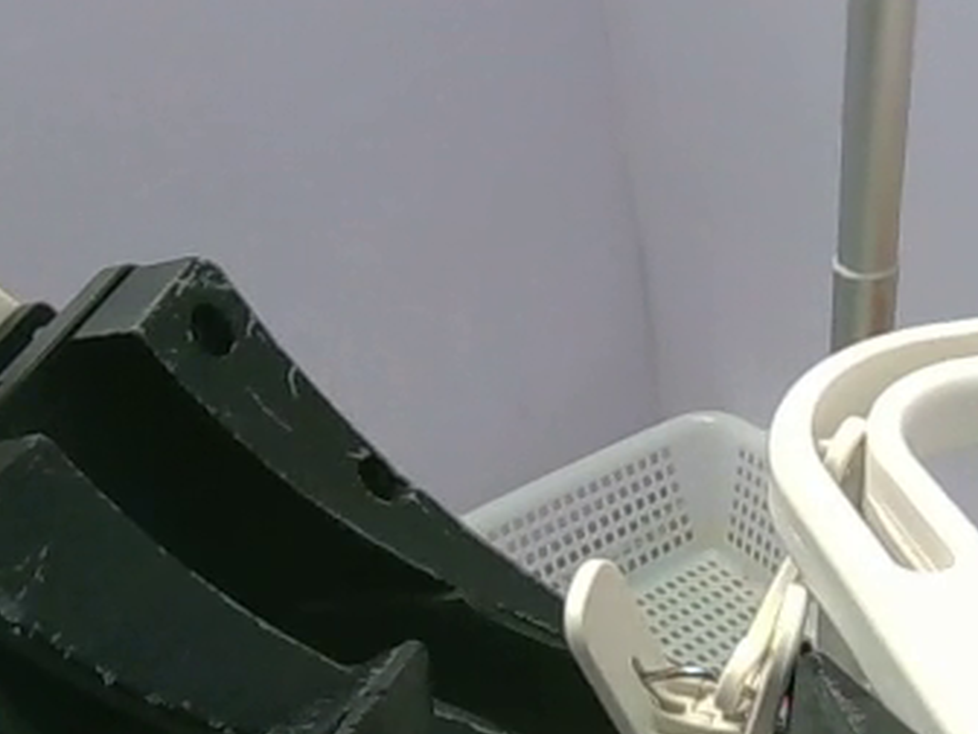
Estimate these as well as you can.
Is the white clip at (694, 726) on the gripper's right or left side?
Right.

